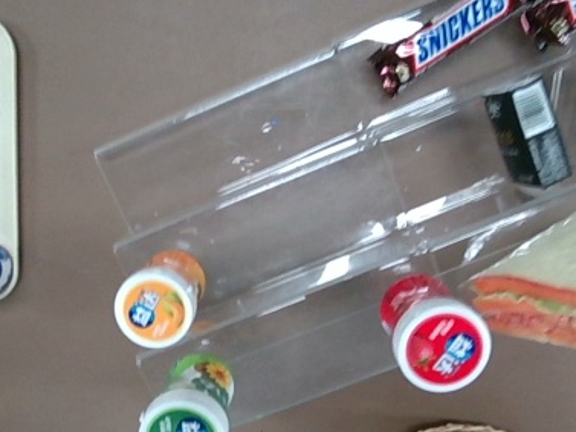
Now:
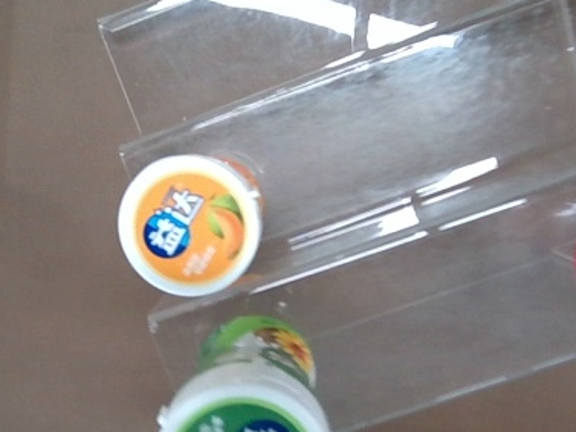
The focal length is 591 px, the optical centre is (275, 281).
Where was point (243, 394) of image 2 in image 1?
[180, 405]
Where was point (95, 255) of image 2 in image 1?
[102, 302]
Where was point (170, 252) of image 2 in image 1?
[144, 325]
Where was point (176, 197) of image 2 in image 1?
[145, 295]
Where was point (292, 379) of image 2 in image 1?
[207, 396]
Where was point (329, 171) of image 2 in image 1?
[257, 240]
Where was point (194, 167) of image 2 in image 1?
[154, 278]
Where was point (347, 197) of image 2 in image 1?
[271, 256]
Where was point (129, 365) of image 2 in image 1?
[130, 376]
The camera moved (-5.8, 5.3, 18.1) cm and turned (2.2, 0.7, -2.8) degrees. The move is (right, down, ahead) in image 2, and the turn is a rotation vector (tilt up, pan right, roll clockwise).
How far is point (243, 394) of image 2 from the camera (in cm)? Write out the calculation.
Same point in image 1: (180, 405)
Lens distortion: small
Without the rotation = (180, 405) rotated by (-2.2, -0.7, 2.8) degrees = (165, 424)
Parallax in x = 165 - 243 = -78 px
Pixels from centre = 165 - 275 = -110 px
Depth = (focal length * move right - pixels from centre * move ahead) / parallax = (591 * (-5.8) - (-110) * 18.1) / (-78) = (-3427.8 - (-1991)) / (-78) = -1436.8 / (-78) = 18.4 cm
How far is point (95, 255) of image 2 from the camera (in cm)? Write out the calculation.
Same point in image 1: (102, 302)
Lens distortion: small
Without the rotation = (102, 302) rotated by (-2.2, -0.7, 2.8) degrees = (92, 316)
Parallax in y = 316 - 255 = 61 px
Pixels from centre = 316 - 281 = 35 px
Depth = (focal length * move down - pixels from centre * move ahead) / parallax = (591 * 5.3 - 35 * 18.1) / 61 = (3132.3 - 633.5) / 61 = 2498.8 / 61 = 41.0 cm
